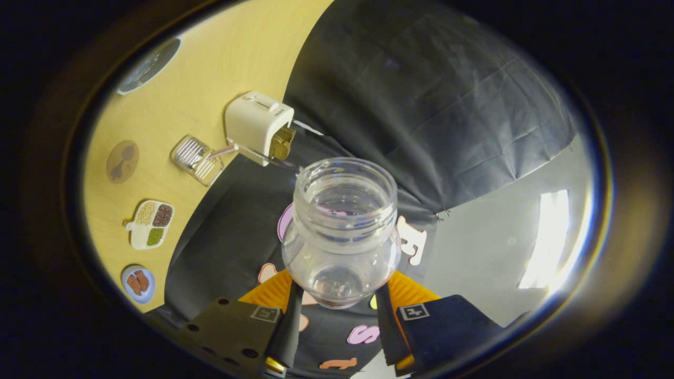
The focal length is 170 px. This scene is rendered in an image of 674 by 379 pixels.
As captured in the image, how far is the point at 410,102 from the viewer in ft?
1.969

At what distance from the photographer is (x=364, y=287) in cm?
8.4

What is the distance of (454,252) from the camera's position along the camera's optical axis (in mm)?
1037

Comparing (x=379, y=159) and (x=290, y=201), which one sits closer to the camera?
(x=290, y=201)

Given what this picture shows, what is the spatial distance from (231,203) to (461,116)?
109.1cm

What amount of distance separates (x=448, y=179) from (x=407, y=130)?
1.467 feet

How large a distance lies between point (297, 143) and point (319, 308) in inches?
36.75

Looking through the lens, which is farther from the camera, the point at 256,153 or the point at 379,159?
the point at 379,159

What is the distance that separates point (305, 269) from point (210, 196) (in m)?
0.714

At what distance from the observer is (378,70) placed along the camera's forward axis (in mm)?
501

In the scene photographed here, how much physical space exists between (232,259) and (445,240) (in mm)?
1339

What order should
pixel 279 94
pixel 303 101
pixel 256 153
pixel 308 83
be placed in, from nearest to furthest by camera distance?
pixel 256 153 < pixel 279 94 < pixel 308 83 < pixel 303 101

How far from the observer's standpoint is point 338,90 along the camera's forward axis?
0.641 m

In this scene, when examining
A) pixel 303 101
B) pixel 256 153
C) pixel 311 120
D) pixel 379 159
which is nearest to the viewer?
pixel 256 153

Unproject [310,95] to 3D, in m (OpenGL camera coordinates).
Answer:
(-0.149, 0.557, -0.692)

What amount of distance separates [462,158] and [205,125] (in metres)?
1.086

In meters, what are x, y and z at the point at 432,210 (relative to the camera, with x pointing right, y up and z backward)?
(0.691, -0.124, -1.178)

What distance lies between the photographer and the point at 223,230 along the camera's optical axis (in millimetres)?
554

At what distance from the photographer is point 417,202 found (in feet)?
3.688

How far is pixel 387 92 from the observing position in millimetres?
591

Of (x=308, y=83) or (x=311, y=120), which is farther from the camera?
(x=311, y=120)

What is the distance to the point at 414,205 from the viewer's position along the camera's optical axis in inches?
43.22

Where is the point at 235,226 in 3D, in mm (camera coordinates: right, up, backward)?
(-421, -140, -584)
